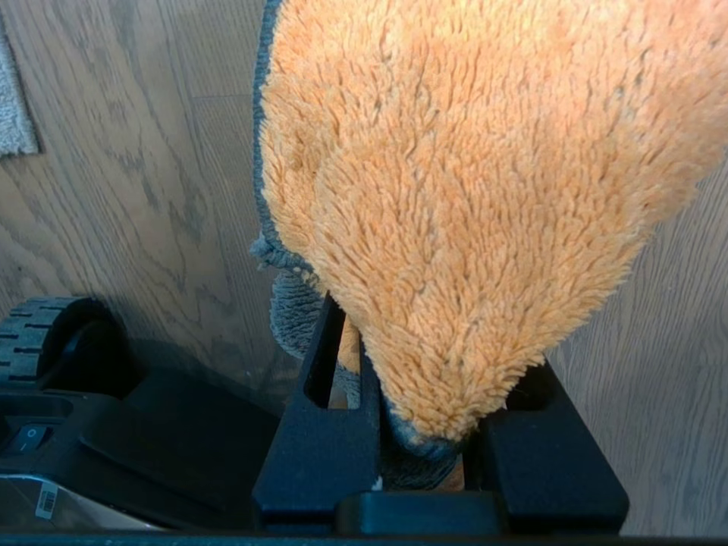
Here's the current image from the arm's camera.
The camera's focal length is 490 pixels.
Do you think the spot at column 174, row 142 or the spot at column 723, row 397 is closer to the camera? Reply in plain English. Answer: The spot at column 174, row 142, by the look of it.
Estimate depth: the spot at column 27, row 185. Tell me briefly. Answer: 18.7in.
Estimate the camera's range to the spot at column 164, row 189. Answer in a sentence. Answer: It's 18.5in away.
Which object lies further away from the lens, the spot at column 225, row 94 or the spot at column 65, row 258? Tell me briefly. Answer: The spot at column 65, row 258, by depth.
Looking at this photo, what's the depth of the spot at column 211, row 83? Answer in a sentence. Answer: That's 16.6in.
